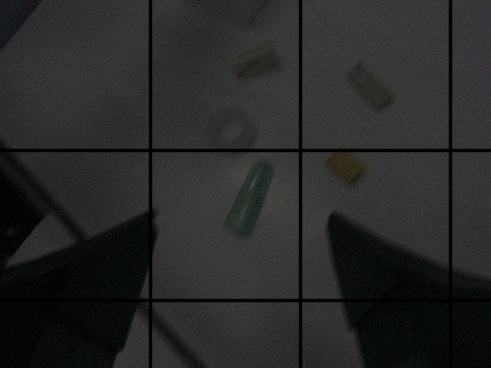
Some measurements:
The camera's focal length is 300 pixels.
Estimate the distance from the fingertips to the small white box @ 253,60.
25.9 centimetres
